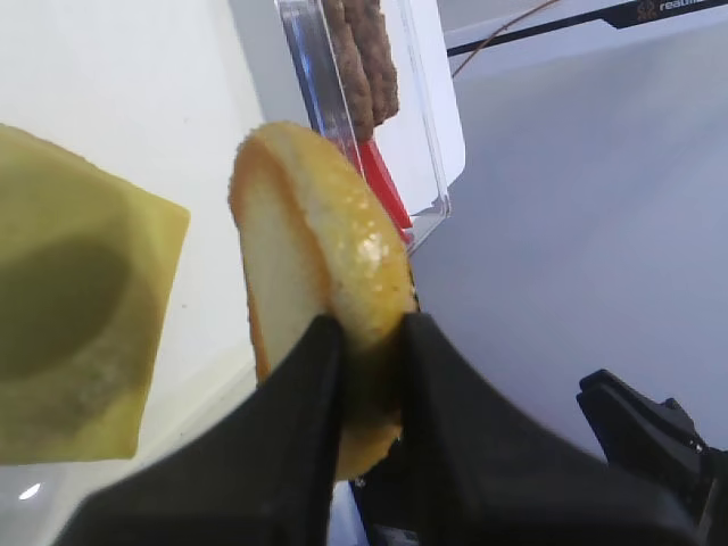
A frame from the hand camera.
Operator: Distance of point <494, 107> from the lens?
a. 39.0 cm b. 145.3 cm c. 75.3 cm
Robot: b
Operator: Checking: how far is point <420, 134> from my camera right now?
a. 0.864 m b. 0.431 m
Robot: b
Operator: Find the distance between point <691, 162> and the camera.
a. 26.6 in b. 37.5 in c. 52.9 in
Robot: c
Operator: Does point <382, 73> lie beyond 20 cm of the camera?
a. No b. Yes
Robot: b
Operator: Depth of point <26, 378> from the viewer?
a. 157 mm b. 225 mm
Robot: a
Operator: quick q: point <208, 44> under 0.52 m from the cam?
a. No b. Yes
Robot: b
